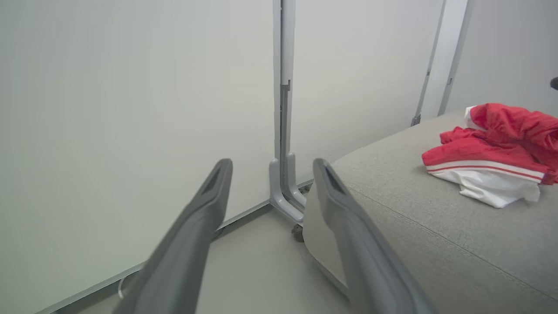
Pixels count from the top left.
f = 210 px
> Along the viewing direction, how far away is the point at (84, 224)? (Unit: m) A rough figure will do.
About 0.45 m
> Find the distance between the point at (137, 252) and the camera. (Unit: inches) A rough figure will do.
About 21 in
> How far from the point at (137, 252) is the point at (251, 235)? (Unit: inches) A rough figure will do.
About 13 in
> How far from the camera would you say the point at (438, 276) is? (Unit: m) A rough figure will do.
About 0.30 m
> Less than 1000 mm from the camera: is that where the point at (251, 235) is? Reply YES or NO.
YES
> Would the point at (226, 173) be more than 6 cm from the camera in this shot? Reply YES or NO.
YES
